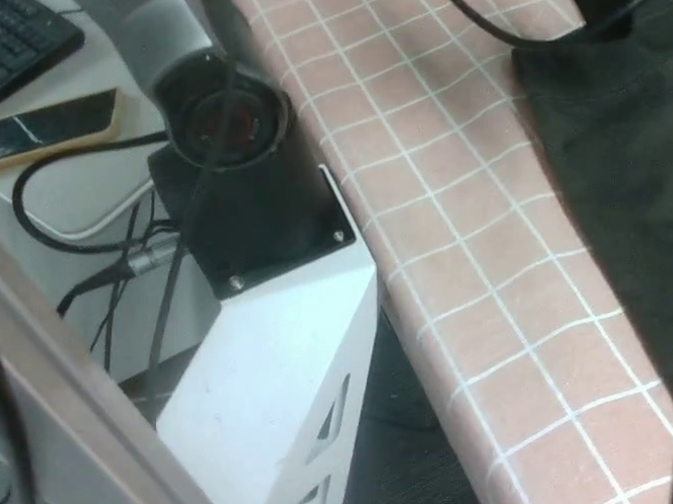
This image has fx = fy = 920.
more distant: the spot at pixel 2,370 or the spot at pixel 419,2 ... The spot at pixel 419,2.
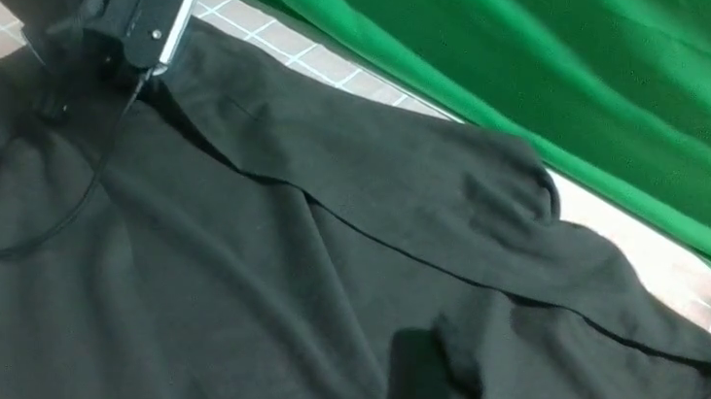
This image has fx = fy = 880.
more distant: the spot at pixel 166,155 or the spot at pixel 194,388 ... The spot at pixel 166,155.
